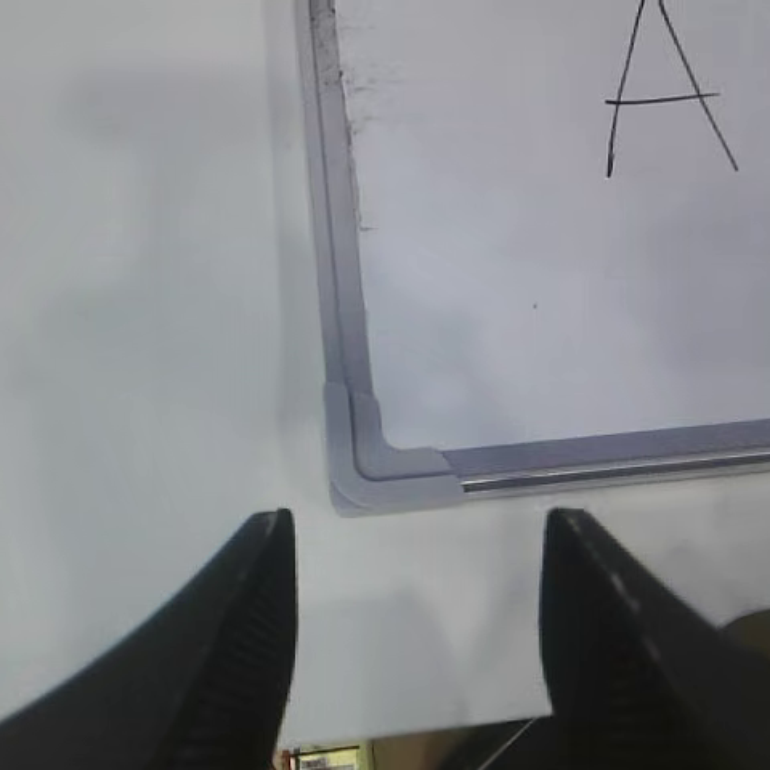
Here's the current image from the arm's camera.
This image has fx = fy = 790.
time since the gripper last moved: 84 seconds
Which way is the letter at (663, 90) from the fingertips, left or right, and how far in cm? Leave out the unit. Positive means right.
10.7
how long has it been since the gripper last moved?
84 seconds
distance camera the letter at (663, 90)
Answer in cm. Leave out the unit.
34.2
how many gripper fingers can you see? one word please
two
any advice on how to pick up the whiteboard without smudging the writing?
hold it by the frame
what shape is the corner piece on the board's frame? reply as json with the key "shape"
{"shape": "l-shaped"}
